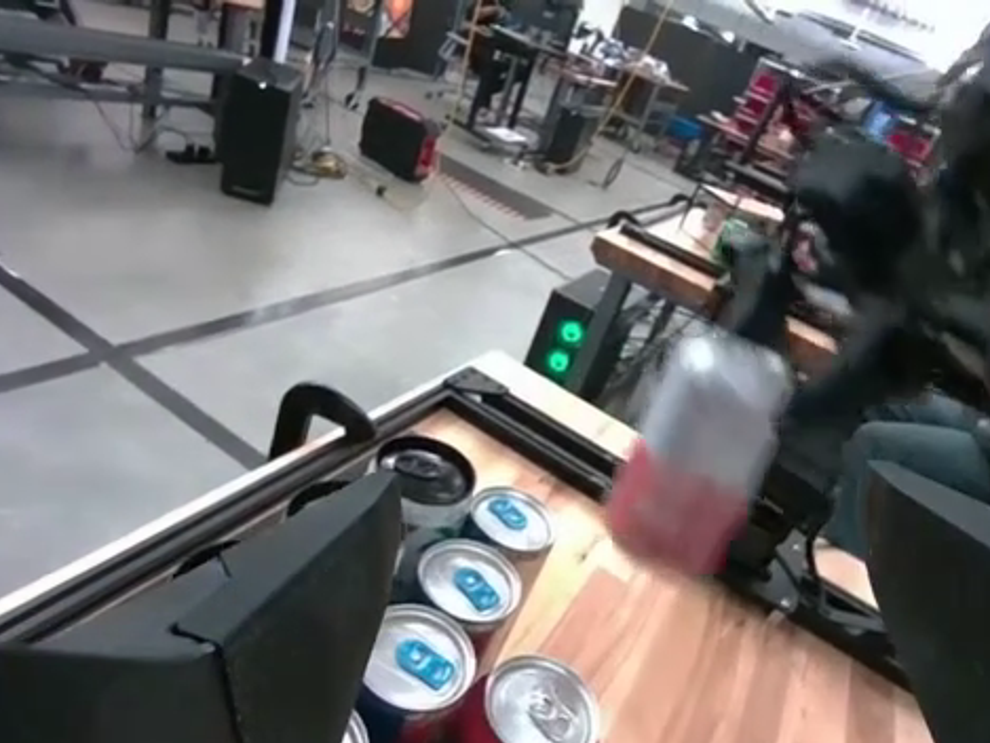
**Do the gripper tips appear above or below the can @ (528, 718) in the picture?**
Above.

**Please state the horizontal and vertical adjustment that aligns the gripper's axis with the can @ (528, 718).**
Left: 1.9cm / down: 18.2cm.

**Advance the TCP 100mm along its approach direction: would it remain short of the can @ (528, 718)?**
Yes.

